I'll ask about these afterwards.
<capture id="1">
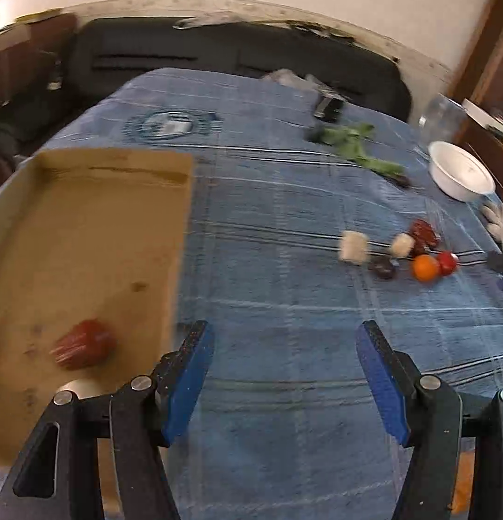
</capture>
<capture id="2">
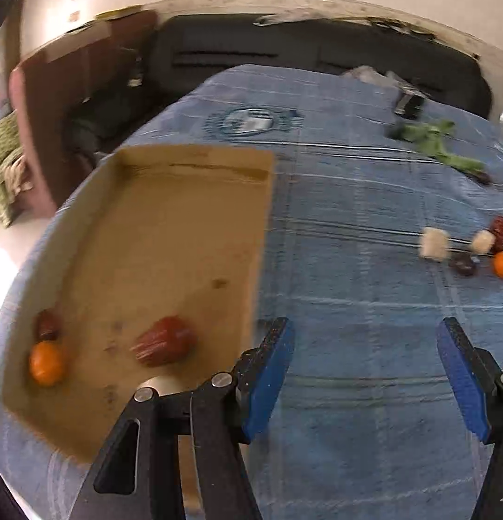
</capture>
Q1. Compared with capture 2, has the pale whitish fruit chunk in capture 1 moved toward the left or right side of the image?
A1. Left

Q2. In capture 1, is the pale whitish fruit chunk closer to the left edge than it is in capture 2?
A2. Yes

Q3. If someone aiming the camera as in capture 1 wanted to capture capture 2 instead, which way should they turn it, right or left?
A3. Left

